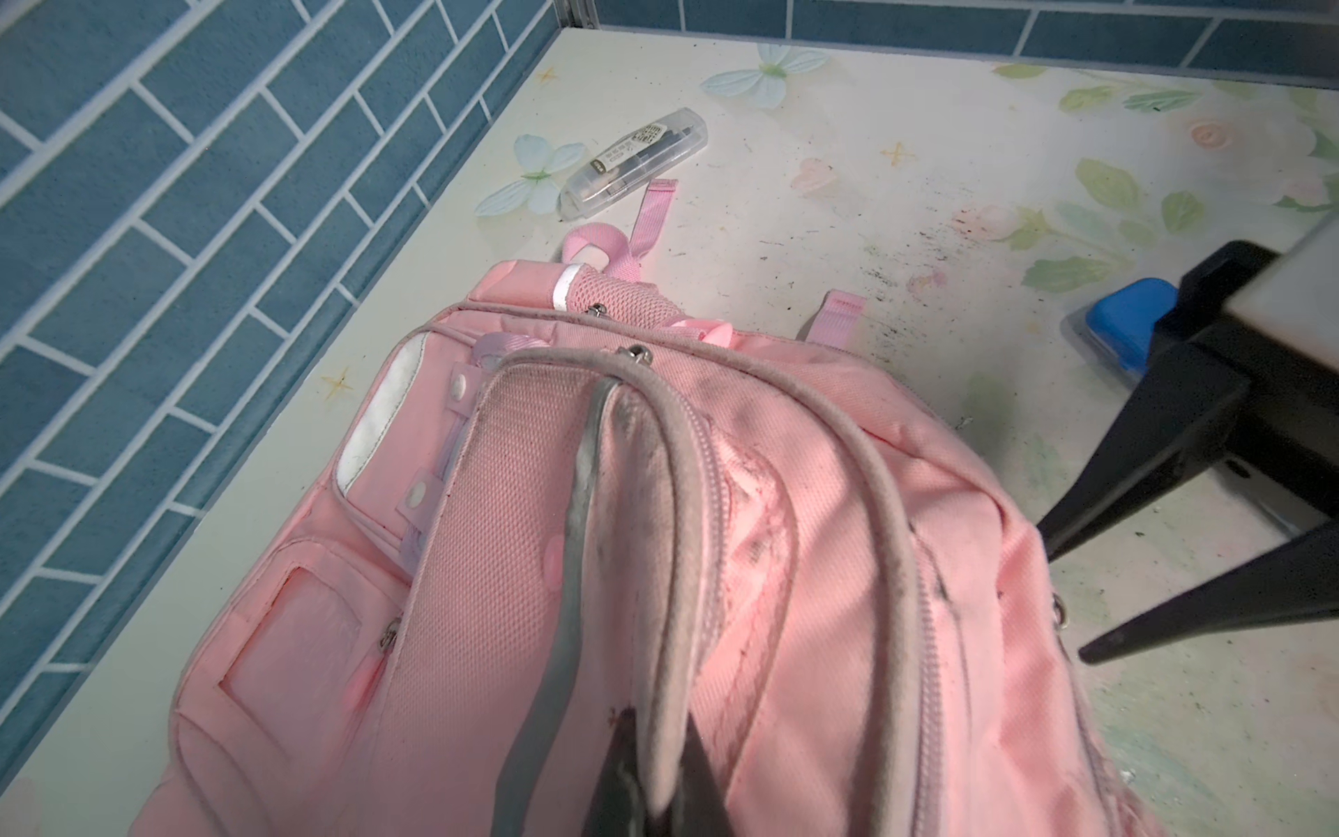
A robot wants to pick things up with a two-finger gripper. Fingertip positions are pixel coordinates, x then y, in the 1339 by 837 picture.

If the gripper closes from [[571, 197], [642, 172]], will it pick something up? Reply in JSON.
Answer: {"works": false, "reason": "too_narrow"}

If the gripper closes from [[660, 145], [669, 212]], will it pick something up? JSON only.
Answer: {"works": false, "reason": "finger_hits_object"}

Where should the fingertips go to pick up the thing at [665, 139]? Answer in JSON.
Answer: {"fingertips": [[598, 149], [638, 205]]}

